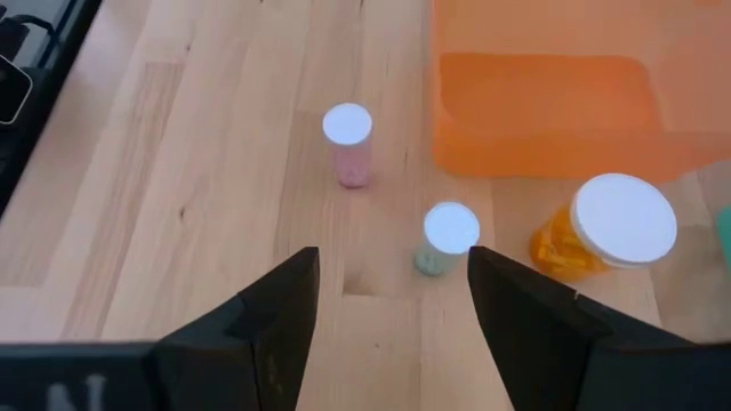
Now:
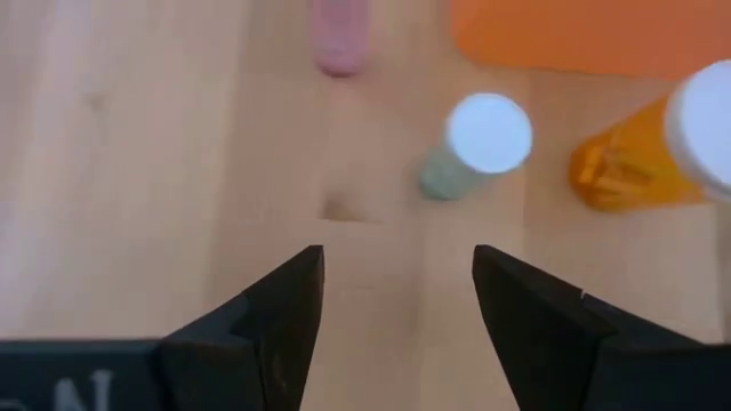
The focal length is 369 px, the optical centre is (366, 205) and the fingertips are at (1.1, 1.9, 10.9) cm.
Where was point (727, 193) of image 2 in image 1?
[620, 262]
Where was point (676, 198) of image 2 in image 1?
[595, 267]
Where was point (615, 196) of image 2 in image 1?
[562, 268]
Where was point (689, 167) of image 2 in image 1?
[590, 246]
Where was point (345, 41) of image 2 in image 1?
[356, 165]
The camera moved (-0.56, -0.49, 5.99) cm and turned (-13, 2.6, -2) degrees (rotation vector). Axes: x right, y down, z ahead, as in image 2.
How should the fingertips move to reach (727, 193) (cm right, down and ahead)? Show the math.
In image 1: (620, 262)
Lens distortion: small
With the camera's turn undone = (620, 262) rotated by (13, -2.6, 2) degrees = (593, 186)
Parallax in x = 593 - 727 = -134 px
Pixels from centre = 593 - 366 = 227 px
Depth = (focal length * move right - pixels from centre * move ahead) / parallax = (369 * (-0.56) - 227 * 5.99) / (-134) = (-206.64 - 1359.73) / (-134) = -1566.37 / (-134) = 11.7 cm
Right of the camera: about 11.6 cm
Down from the camera: about -0.4 cm
From the fingertips = (right, down, depth) - fingertips = (11.6, -0.4, 11.7) - (1.1, 1.9, 10.9) = (10.5, -2.3, 0.8) cm
Between the fingers? no
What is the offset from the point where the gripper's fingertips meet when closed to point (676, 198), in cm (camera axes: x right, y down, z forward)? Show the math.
In image 1: (595, 267)
Lens distortion: small
With the camera's turn undone = (595, 267) rotated by (13, -2.6, 2) degrees = (569, 190)
Parallax in x = 569 - 676 = -107 px
Pixels from centre = 569 - 366 = 203 px
Depth = (focal length * move right - pixels from centre * move ahead) / parallax = (369 * (-0.56) - 203 * 5.99) / (-107) = (-206.64 - 1215.97) / (-107) = -1422.61 / (-107) = 13.3 cm
Right of the camera = (x - centre x) * depth / focal length = (676 - 366) * 13.3 / 369 = 11.2 cm
Down from the camera = (y - centre y) * depth / focal length = (198 - 205) * 13.3 / 369 = -0.3 cm
From the fingertips = (right, down, depth) - fingertips = (11.2, -0.3, 13.3) - (1.1, 1.9, 10.9) = (10.1, -2.2, 2.4) cm
Between the fingers? no
